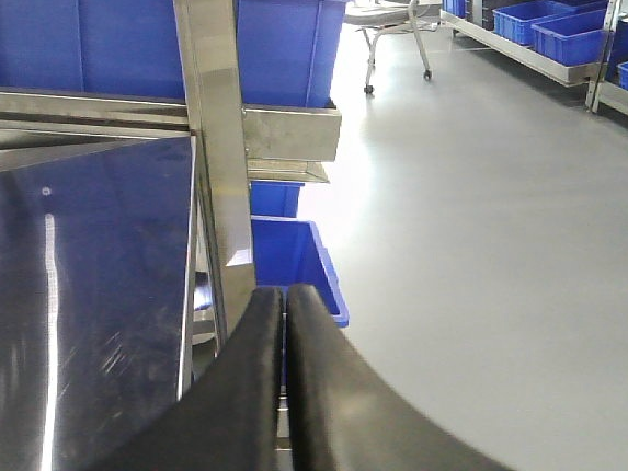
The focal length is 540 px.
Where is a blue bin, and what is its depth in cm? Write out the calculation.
Location: (515, 21)
Edges: (496, 30), (574, 13)
Apparent size = √((574 - 496)² + (30 - 13)²) = 80 px
Actual size ≈ 45.7 cm
Depth = focal length · actual size / apparent size = 540 · 45.7 / 80 = 308.5 cm
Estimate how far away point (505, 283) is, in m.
1.57
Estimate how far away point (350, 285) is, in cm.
159.6
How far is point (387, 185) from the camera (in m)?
2.16
